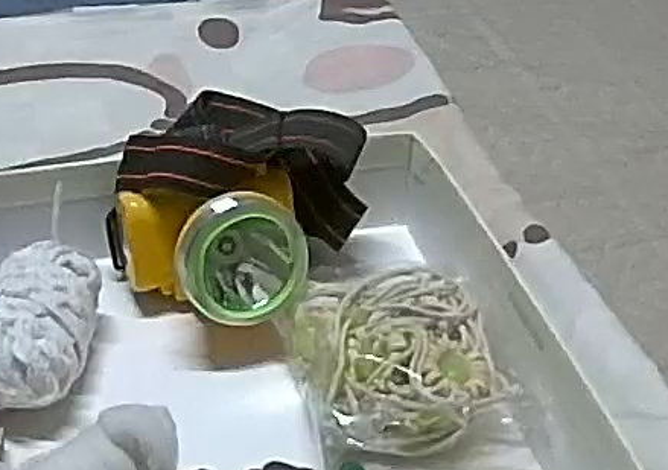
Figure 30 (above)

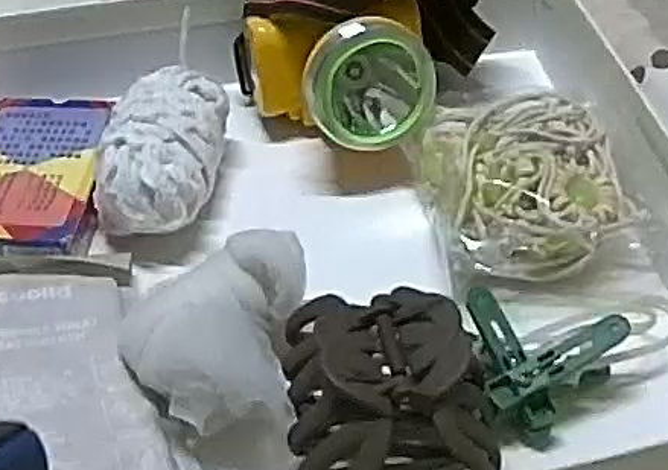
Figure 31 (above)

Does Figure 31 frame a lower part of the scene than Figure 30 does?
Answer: Yes.
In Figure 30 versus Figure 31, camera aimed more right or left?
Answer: Right.
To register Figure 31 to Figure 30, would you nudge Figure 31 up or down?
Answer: Down.
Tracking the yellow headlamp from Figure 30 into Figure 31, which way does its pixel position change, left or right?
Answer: Right.
